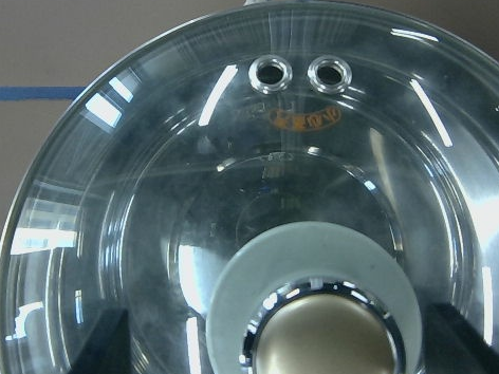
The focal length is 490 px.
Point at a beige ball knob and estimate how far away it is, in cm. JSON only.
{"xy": [325, 342], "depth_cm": 13.1}
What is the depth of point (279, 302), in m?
0.14
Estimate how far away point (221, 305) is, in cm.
15.4
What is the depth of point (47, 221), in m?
0.20
